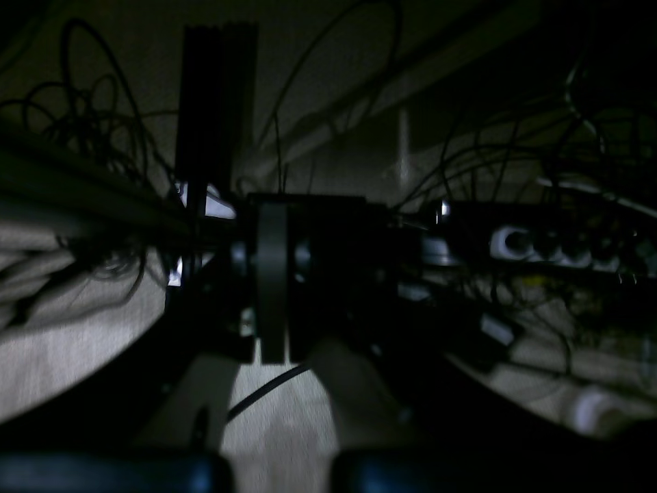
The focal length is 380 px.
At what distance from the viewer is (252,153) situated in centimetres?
49.0

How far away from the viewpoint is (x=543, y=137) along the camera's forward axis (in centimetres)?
50.6

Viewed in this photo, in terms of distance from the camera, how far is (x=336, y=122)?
494 millimetres

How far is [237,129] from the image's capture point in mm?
489

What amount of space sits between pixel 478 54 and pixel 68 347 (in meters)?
0.674

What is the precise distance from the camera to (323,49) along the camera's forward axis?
49.1cm

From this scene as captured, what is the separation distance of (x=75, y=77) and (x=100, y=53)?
46mm

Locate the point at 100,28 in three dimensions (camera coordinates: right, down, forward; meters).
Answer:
(-0.304, -0.290, 0.477)

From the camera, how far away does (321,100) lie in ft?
1.617

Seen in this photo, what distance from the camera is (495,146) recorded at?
1.651 feet

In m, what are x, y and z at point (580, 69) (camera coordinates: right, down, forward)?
(0.326, -0.230, 0.505)

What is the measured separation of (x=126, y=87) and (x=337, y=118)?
0.284 m

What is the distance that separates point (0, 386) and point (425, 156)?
659mm

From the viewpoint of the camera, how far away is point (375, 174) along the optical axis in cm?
49.7
